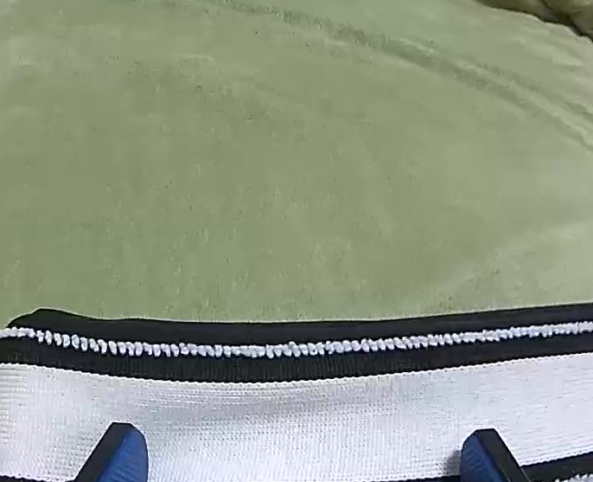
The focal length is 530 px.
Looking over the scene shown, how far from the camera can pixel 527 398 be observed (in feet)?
0.407

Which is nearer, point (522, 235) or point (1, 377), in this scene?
point (1, 377)

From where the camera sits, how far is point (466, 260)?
22.3cm

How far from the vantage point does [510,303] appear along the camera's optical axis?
207 millimetres

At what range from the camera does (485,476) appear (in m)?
0.094

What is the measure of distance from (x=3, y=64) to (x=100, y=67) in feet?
0.246

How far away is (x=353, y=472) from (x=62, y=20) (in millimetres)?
391

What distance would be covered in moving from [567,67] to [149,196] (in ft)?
1.374

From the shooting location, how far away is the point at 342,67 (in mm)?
342

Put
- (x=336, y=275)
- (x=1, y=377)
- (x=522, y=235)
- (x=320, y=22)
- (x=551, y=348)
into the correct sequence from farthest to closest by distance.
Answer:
1. (x=320, y=22)
2. (x=522, y=235)
3. (x=336, y=275)
4. (x=551, y=348)
5. (x=1, y=377)

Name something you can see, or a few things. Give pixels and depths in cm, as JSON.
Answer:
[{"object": "green bed cover", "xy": [226, 131], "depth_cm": 26.9}]

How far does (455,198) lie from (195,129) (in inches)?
5.35

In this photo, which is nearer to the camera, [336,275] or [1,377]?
[1,377]

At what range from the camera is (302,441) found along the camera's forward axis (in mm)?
114

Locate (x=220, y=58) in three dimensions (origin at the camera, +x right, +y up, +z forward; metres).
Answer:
(-0.050, 0.120, 0.331)

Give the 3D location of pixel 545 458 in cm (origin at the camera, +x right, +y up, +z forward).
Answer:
(6.3, -5.4, 11.5)

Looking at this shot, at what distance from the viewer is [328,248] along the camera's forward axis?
0.216m

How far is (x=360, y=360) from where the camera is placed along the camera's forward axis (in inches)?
4.97
